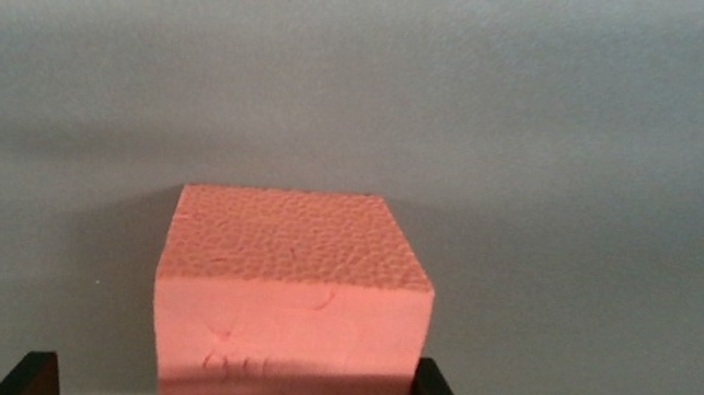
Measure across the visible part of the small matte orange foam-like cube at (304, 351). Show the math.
Physical span: about 5.5 cm
Opposite edges: (157, 346), (417, 356)
Span in pixels = sqrt((417 - 157)^2 + (356 - 346)^2) = 260 px
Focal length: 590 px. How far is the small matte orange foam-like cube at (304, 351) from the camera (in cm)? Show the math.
Depth = focal length * physical span / span in pixels = 590 * 5.5 / 260 = 12.5 cm
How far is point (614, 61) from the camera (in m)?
0.161
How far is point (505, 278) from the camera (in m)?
0.180
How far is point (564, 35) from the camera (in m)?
0.159
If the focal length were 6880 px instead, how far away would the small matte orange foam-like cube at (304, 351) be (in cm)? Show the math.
Depth = focal length * physical span / span in pixels = 6880 * 5.5 / 260 = 145.5 cm
